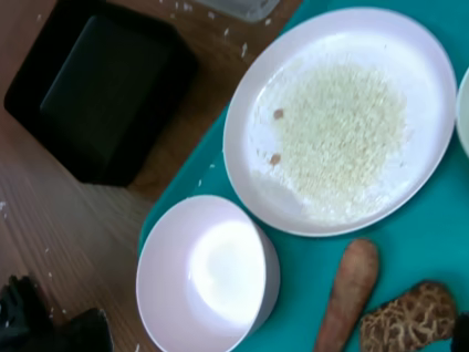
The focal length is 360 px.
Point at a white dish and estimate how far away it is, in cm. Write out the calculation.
Location: (208, 278)
Opposite edges: (155, 226), (249, 333)
Span in the image = √((249 − 155)² + (333 − 226)²) = 142 px
Actual span ≈ 11.4 cm
Distance = focal length × actual span / span in the image = 360 × 11.4 / 142 = 28.9 cm
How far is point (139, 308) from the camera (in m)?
0.276
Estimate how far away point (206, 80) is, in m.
0.376
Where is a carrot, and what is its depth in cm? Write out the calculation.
Location: (357, 270)
Opposite edges: (326, 315), (355, 325)
Span in the image = √((355 − 326)² + (325 − 315)²) = 31 px
Actual span ≈ 2.0 cm
Distance = focal length × actual span / span in the image = 360 × 2.0 / 31 = 23.2 cm
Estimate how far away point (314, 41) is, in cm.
30.3
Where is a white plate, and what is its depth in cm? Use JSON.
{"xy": [373, 38], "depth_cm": 28.0}
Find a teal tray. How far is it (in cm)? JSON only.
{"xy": [464, 238], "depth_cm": 23.1}
